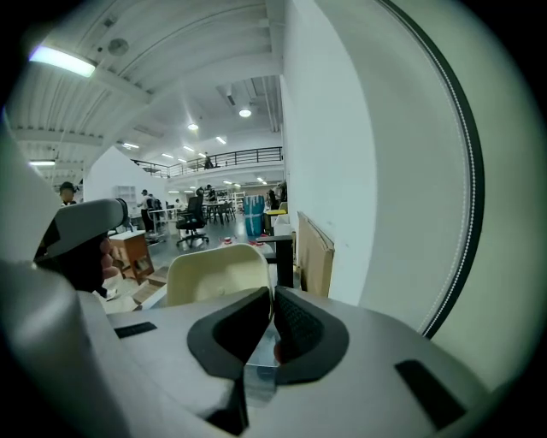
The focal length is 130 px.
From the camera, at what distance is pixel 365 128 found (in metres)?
0.096

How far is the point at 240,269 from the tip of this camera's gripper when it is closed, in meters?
0.041

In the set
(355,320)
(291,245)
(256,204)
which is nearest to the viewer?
(355,320)

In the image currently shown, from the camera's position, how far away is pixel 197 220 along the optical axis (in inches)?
95.62

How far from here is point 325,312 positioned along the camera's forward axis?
0.206ft

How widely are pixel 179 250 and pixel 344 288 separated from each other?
2.911 m

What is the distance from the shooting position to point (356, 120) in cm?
10.7

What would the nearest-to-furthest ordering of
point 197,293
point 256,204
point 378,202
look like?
point 378,202 < point 197,293 < point 256,204

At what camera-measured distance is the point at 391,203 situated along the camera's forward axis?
0.092 m

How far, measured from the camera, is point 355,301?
4.94 inches

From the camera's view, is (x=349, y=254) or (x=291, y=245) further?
(x=291, y=245)

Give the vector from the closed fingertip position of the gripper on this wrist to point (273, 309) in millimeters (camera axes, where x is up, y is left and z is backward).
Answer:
(-25, -7, 7)

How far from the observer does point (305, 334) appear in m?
0.064

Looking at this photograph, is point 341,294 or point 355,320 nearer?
point 355,320

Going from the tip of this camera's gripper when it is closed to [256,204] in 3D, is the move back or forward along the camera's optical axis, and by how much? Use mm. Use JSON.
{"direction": "forward", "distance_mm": 2740}

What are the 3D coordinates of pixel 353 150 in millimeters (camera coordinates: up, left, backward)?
(85, -97, -129)

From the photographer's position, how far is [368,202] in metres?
0.111

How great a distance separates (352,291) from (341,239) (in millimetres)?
76

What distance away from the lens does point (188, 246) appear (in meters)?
2.390

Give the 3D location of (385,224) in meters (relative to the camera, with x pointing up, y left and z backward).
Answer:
(-0.004, -0.103, -0.096)

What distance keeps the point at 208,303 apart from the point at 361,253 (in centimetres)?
15.2

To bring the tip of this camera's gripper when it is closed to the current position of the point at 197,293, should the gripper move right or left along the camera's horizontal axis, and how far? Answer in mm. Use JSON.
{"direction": "left", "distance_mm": 89}

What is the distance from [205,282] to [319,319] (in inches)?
5.36

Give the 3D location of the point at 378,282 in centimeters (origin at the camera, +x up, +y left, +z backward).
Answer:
(-6.8, -11.3, -10.7)

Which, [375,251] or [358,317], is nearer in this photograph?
[358,317]

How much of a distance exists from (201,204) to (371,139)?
286.1 centimetres

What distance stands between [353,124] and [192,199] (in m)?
3.117
